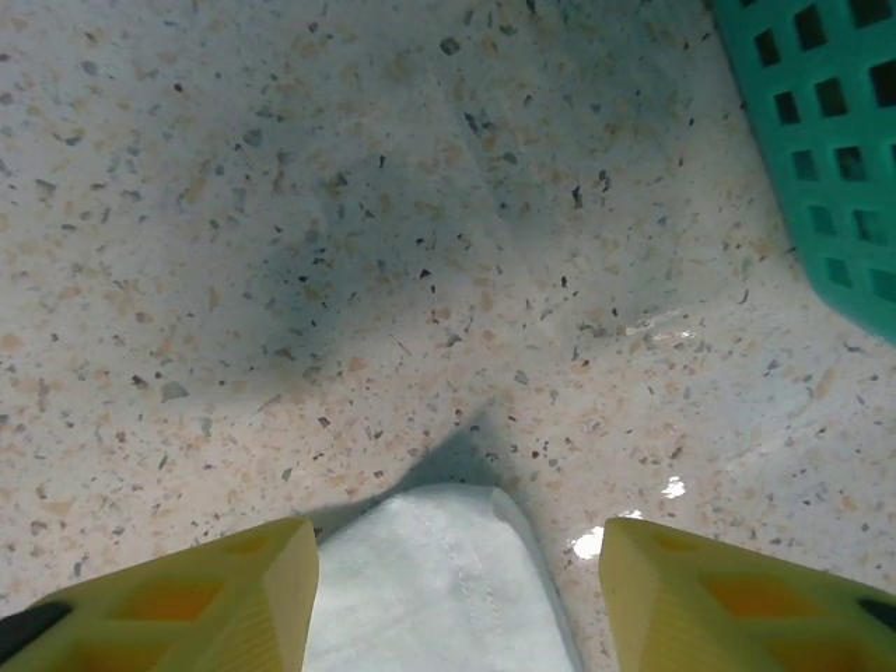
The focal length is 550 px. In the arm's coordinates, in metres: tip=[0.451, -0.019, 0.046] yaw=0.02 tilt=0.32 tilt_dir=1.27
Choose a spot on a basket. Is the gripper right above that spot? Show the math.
Basket: at (814, 63)
Going straight down, the gripper lands at: (443, 475)
Offset right in the image ≈ 0.055 m
Offset up in the image ≈ 0.077 m
Image right, in the arm's axes = (cos(yaw), sin(yaw)) = (cos(0.02), sin(0.02)) = (1.000, 0.020)
Image up, in the arm's axes = (-sin(yaw), cos(yaw)) = (-0.020, 1.000)
Move = offset right × image right + offset up × image up = 0.055 × (1.000, 0.020) + 0.077 × (-0.020, 1.000) = (0.053, 0.078) m
Goal = tip + move = (0.451, -0.019) + (0.053, 0.078) = (0.504, 0.059) m
Distance to move = √(0.053² + 0.078²) = 0.094 m
Lined up (within 0.02 m)? 0.094 ≥ 0.02, so no
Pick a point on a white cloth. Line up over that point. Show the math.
White cloth: at (437, 584)
Going straight down, the gripper lands at: (443, 475)
Offset right in the image ≈ -0.002 m
Offset up in the image ≈ -0.027 m
Image right, in the arm's axes = (cos(yaw), sin(yaw)) = (cos(0.02), sin(0.02)) = (1.000, 0.020)
Image up, in the arm's axes = (-sin(yaw), cos(yaw)) = (-0.020, 1.000)
Move = offset right × image right + offset up × image up = -0.002 × (1.000, 0.020) + (-0.027) × (-0.020, 1.000) = (-0.001, -0.027) m
Goal = tip + move = (0.451, -0.019) + (-0.001, -0.027) = (0.450, -0.046) m
Distance to move = √((-0.001)² + (-0.027)²) = 0.027 m
Lined up before moving (within 0.02 m)? 0.027 ≥ 0.02, so no
